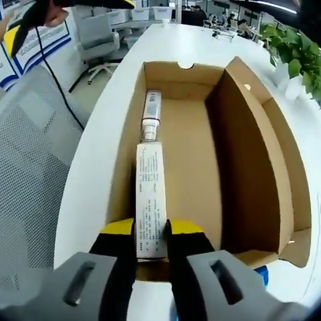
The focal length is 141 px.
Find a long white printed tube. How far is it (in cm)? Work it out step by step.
Position in the image: (150, 180)
Edges: (136, 200), (165, 200)
Span in pixels = 165 - 136 = 29 px
Actual span ≈ 2.7 cm
Distance from the camera = focal length * actual span / span in pixels = 141 * 2.7 / 29 = 13.1 cm
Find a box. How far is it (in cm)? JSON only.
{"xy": [251, 154], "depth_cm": 14.3}
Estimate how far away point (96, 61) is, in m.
1.712
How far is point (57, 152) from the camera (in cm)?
22.4
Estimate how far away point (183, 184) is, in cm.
19.2
